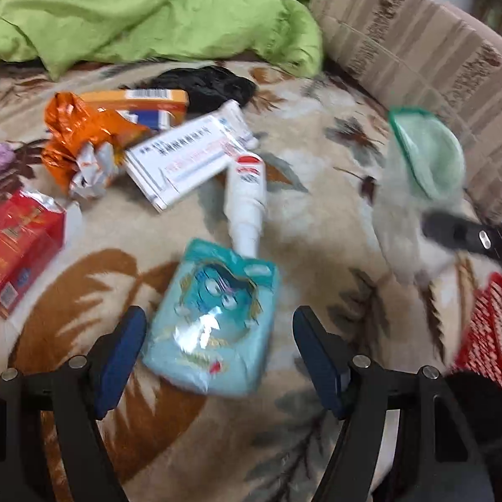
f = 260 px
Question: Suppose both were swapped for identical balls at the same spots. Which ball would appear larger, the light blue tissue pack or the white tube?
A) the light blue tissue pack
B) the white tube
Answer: A

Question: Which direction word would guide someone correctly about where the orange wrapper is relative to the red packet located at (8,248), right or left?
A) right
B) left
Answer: A

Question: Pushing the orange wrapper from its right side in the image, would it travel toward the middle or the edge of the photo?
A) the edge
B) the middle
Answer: A

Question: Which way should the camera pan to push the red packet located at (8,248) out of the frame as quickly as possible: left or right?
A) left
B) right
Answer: B

